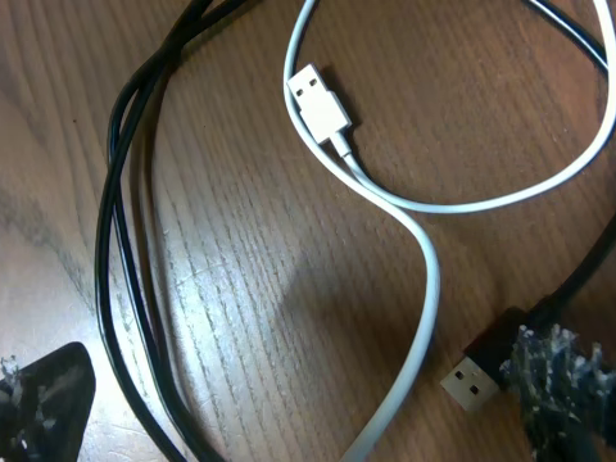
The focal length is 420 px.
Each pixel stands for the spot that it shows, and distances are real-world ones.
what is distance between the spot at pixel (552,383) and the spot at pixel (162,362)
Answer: About 132 mm
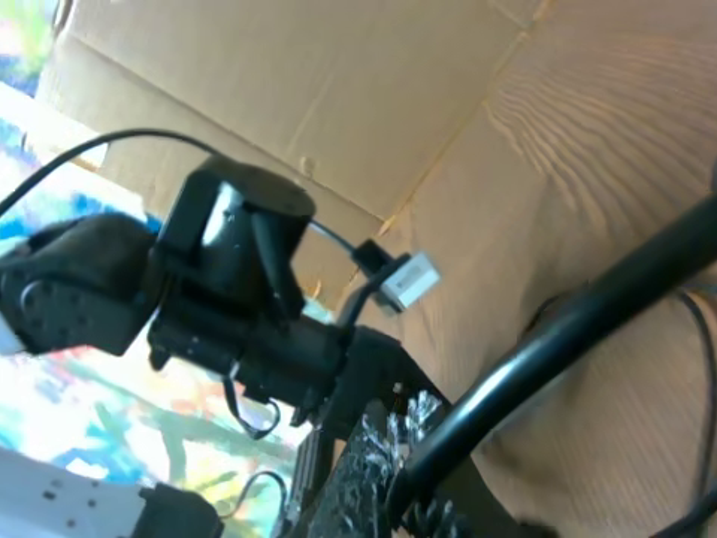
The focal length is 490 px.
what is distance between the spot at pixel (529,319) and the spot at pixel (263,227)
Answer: About 205 mm
